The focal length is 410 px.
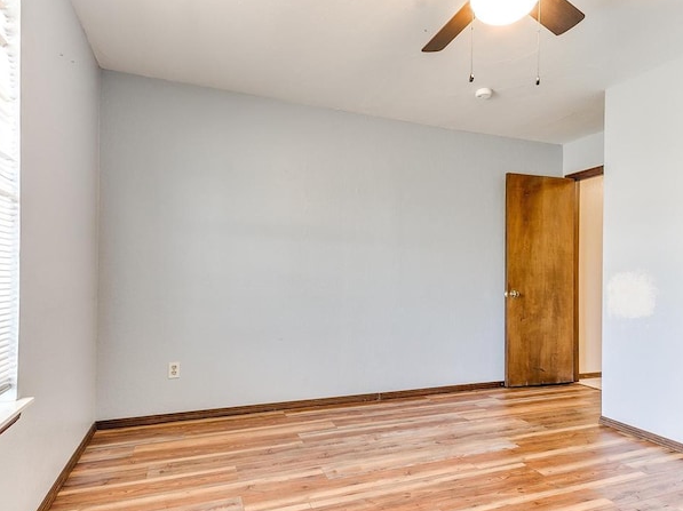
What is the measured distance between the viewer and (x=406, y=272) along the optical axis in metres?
3.58

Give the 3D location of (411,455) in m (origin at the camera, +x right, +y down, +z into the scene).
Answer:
(0.41, 1.17, 2.38)

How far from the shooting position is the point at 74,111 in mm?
2211

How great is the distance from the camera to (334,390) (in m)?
3.32

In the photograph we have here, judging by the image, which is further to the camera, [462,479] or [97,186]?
[97,186]

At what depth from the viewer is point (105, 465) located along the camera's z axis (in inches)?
88.1

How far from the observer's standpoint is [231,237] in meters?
3.06

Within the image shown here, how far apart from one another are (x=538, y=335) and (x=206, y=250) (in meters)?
3.09

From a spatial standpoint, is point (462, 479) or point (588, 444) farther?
point (588, 444)

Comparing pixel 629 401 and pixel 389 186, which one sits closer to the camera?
pixel 629 401

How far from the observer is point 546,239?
155 inches

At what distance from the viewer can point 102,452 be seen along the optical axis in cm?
241

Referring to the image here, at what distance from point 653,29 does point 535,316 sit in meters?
2.47

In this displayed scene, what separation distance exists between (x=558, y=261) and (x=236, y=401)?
3.20m

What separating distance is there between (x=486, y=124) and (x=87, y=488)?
12.4 ft

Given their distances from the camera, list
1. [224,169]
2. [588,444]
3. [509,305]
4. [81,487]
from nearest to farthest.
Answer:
1. [81,487]
2. [588,444]
3. [224,169]
4. [509,305]

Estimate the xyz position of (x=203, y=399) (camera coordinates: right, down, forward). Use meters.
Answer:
(-0.99, 1.04, 2.97)

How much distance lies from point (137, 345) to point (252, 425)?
951mm

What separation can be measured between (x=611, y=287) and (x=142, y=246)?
3.29 m

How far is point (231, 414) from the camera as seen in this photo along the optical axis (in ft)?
9.91

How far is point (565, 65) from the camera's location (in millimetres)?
2603

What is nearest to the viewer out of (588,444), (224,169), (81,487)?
(81,487)

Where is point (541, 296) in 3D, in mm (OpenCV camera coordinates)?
(1920, 395, 3921)
